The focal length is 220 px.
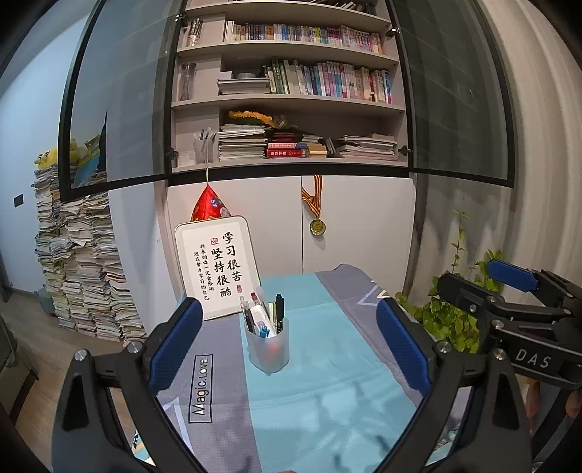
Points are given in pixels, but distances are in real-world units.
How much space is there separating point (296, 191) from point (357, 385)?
67.0cm

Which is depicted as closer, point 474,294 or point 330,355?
point 474,294

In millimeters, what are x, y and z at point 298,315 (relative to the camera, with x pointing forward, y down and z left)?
(517, 189, -16)

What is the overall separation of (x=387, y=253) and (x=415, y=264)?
0.724ft

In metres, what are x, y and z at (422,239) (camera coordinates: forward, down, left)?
(0.976, 0.009, -0.649)

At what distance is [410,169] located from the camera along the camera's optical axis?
34.34 inches

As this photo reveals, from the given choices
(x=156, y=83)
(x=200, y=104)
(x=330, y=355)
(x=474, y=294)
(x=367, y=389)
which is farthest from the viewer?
(x=200, y=104)

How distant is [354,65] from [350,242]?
87.4 cm

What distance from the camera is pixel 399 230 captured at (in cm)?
94.0

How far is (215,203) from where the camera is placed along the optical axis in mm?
713

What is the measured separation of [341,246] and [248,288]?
19.40 inches

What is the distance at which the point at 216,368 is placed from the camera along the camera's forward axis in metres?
0.35

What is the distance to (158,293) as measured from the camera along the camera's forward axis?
785 millimetres

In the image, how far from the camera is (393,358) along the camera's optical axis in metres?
0.35

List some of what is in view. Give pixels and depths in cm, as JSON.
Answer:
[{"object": "red pouch", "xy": [208, 205], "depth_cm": 70.3}, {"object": "medal", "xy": [317, 225], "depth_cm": 85.5}, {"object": "frosted plastic pen cup", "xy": [268, 350], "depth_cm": 32.8}, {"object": "framed calligraphy sign", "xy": [216, 267], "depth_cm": 52.0}]

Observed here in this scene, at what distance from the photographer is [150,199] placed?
0.68m

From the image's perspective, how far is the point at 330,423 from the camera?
0.792ft

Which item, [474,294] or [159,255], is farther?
[159,255]
